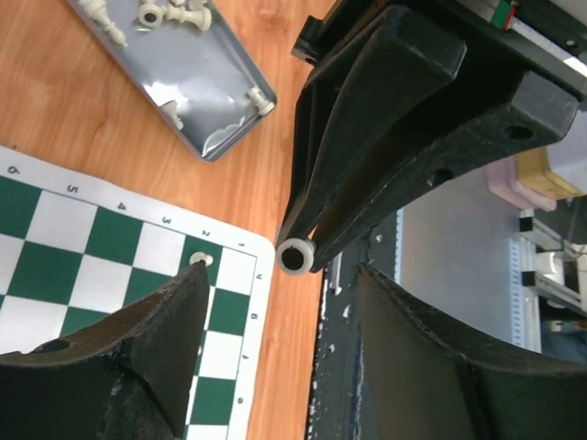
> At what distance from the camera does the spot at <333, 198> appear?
It's about 17.6 cm away.
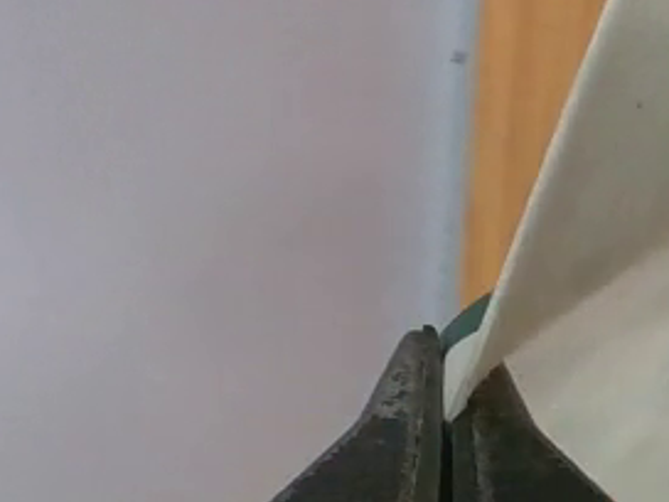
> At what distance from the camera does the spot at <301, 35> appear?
It's about 49.7 cm away.
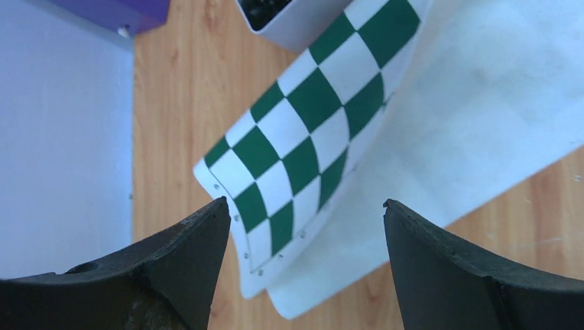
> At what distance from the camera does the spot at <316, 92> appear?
It's about 25.6 cm away.
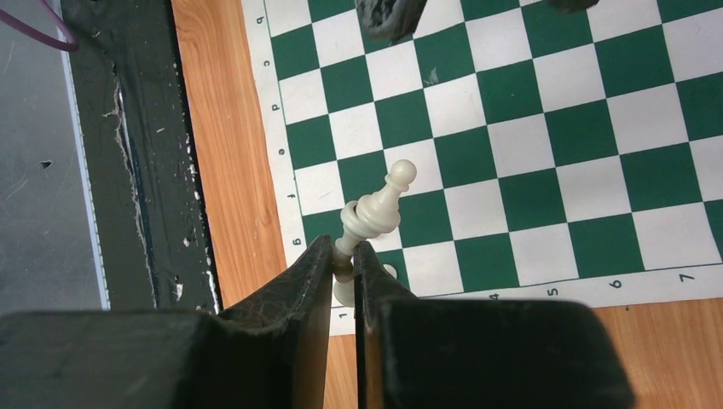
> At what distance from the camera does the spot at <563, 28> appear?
It's about 23.8 cm away.
